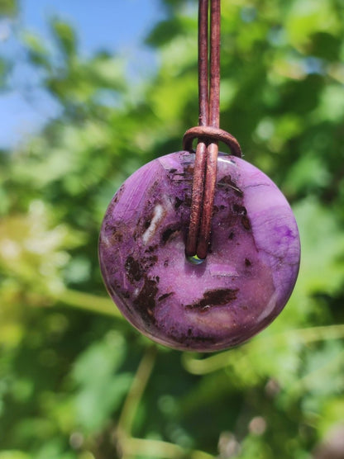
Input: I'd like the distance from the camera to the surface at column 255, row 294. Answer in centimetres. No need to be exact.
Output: Approximately 14 cm.
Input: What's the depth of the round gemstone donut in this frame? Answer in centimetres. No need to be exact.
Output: 14 cm or so.
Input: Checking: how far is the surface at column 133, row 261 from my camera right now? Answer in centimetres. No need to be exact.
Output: Its depth is about 15 cm.
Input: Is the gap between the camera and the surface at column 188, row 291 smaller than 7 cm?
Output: Nope.
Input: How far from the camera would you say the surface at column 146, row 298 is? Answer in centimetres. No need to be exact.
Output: It's 15 cm away.
